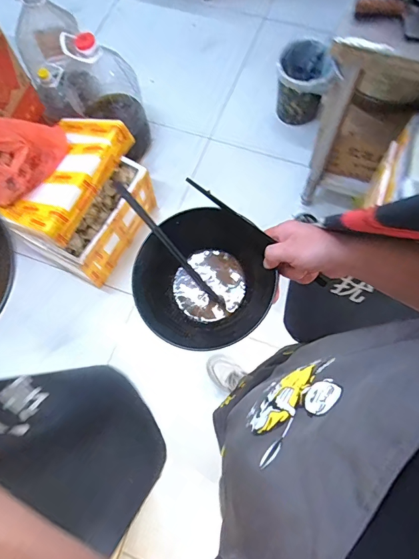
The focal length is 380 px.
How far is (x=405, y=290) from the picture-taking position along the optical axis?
17.46 inches

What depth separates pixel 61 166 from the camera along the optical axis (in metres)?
1.209

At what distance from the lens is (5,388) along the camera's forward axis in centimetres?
47.0

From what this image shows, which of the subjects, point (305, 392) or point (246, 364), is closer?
point (305, 392)

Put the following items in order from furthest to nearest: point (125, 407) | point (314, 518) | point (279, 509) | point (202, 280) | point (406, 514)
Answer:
1. point (125, 407)
2. point (202, 280)
3. point (279, 509)
4. point (314, 518)
5. point (406, 514)

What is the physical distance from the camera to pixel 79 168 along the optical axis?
1166 mm

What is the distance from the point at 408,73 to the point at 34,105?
3.732 feet

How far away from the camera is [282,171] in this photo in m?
1.663

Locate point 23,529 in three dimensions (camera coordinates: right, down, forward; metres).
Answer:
(-0.140, 0.188, 0.289)

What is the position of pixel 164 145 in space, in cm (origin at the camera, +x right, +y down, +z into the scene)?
(-20.0, -59.4, 170.9)

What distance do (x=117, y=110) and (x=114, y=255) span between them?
0.533 meters

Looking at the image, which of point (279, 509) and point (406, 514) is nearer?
point (406, 514)

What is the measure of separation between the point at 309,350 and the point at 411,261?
16.0 cm

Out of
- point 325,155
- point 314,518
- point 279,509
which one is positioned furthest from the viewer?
point 325,155

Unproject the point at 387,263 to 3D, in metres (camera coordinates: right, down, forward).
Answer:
(0.202, -0.019, 0.437)

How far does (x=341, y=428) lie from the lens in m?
0.275

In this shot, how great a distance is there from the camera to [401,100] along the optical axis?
1.171m

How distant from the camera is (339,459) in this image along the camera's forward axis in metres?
0.255

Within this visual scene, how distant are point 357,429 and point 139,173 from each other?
4.111 feet

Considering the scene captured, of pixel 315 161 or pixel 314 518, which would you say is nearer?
pixel 314 518

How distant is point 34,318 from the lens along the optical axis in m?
1.422

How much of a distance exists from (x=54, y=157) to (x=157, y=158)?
0.602 metres

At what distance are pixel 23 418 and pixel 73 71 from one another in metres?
1.367
